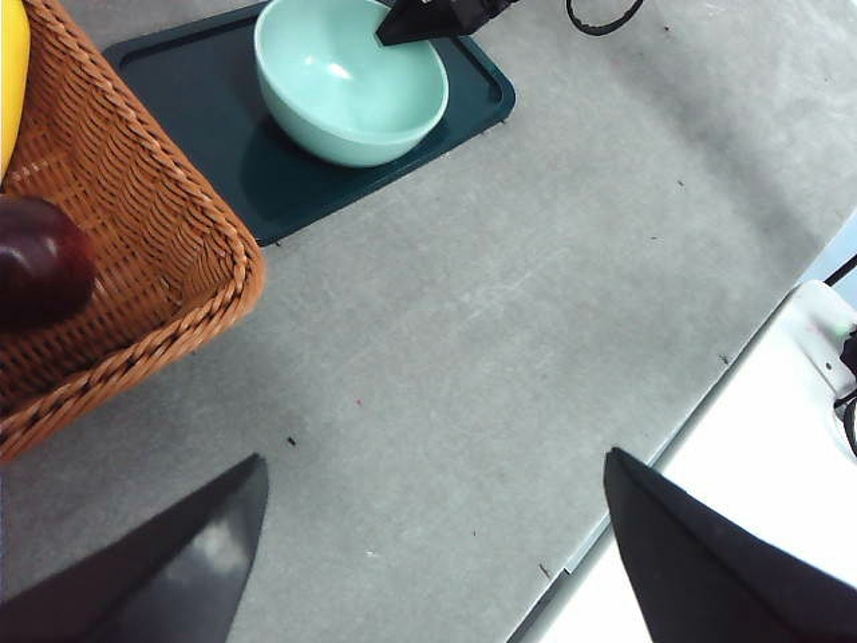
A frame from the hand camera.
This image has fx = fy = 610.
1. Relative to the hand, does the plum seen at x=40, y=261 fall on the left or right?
left
